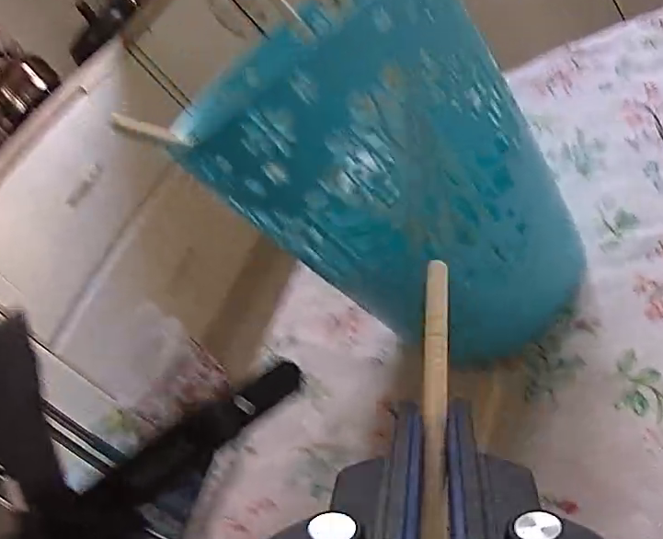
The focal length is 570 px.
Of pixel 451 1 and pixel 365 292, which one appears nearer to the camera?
pixel 451 1

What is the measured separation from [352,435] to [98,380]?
110.6 cm

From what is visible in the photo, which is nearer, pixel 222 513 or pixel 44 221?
pixel 222 513

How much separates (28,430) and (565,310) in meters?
0.23

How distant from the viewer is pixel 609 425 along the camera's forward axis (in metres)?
0.18

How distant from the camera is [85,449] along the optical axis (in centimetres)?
86.9

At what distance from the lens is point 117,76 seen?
1.41 metres

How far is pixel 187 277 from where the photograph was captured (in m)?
1.46

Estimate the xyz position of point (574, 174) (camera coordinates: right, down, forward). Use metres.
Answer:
(0.131, -0.053, 0.287)

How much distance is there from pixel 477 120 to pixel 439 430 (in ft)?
0.38

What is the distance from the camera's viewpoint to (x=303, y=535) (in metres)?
0.08

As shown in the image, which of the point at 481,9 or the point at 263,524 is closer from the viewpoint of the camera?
the point at 263,524

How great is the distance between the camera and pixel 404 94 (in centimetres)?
17.2

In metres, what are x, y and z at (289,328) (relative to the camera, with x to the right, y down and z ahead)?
(-0.030, 0.041, 0.390)

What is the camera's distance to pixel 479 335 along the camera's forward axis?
23.2 centimetres

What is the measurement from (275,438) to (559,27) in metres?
1.03

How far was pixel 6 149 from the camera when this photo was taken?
1.15 metres

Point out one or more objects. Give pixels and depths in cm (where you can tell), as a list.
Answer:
- single wooden chopstick (433, 364)
- teal perforated utensil holder (381, 180): 18.4 cm
